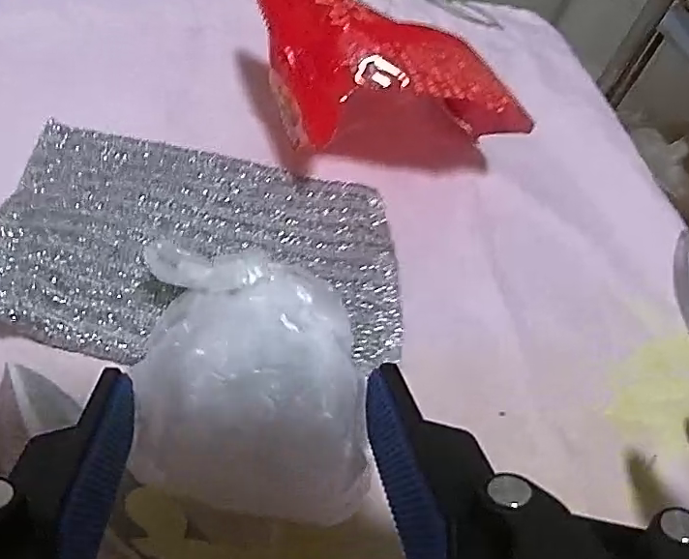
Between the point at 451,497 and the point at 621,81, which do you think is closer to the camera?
the point at 451,497

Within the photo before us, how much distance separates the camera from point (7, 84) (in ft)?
0.62

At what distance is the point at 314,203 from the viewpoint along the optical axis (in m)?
0.21

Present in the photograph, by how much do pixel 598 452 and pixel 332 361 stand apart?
125 millimetres

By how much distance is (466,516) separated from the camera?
80mm

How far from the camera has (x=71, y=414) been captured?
144 millimetres

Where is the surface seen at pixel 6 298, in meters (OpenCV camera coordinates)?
(-0.089, 0.006, 0.141)

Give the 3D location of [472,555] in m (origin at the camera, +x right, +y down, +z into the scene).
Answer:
(0.019, 0.038, 0.075)

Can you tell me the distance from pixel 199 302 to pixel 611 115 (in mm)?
277

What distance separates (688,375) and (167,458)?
0.733ft

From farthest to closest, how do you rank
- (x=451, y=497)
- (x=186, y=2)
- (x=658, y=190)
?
(x=658, y=190), (x=186, y=2), (x=451, y=497)

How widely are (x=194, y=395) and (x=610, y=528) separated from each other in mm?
84

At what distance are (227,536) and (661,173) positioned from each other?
1.988ft

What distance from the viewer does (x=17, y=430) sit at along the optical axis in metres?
0.14

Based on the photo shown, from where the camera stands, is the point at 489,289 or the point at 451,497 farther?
the point at 489,289

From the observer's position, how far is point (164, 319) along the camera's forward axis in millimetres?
131

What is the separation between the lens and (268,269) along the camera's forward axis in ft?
0.45

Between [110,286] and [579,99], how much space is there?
0.27m

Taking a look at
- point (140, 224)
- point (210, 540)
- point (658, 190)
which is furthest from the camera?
point (658, 190)

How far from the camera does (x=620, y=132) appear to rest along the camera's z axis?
30.3cm

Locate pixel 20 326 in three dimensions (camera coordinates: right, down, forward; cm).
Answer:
(-8.6, 1.4, 14.4)

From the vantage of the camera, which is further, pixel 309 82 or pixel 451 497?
pixel 309 82

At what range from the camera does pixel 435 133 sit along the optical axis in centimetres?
25.8
